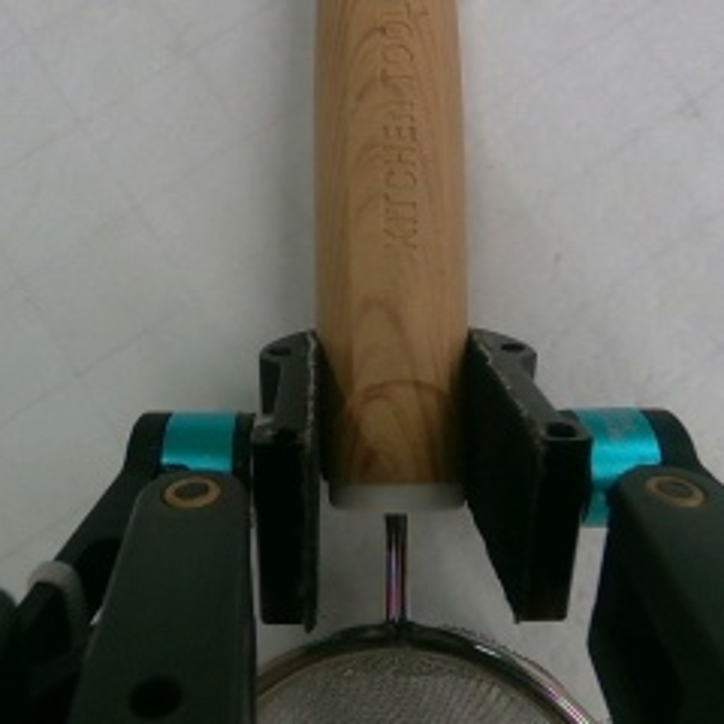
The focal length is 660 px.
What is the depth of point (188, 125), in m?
0.126
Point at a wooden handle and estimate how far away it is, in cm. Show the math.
Position in the image: (387, 101)
Endpoints: (316, 255), (461, 253)
Span in the image = √((461 − 316)² + (255 − 253)²) = 145 px
Physical span ≈ 2.1 cm
Depth = focal length × physical span / span in the image = 660 × 2.1 / 145 = 9.6 cm
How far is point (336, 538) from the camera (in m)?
0.111
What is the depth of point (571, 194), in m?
0.123
